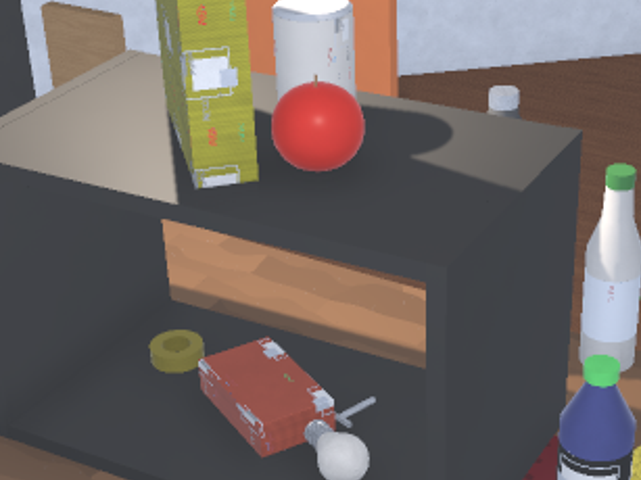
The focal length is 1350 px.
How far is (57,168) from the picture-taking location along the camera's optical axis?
1218 millimetres

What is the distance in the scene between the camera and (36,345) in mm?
1416

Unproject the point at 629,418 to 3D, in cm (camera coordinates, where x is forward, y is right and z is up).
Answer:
(114.9, 26.5, -15.3)

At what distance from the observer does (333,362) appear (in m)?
1.483

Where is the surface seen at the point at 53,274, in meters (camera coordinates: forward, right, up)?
(1.417, -0.279, -0.036)

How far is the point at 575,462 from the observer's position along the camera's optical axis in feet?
3.792

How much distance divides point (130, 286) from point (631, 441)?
2.077ft

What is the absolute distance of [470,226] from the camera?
1.084 meters

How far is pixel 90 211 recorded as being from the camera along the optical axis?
1.451m

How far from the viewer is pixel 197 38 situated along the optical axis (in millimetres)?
1107

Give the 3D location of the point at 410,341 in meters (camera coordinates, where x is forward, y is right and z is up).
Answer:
(1.546, 0.103, -0.116)

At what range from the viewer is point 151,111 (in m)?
1.325

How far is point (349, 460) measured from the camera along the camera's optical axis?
1.263 metres
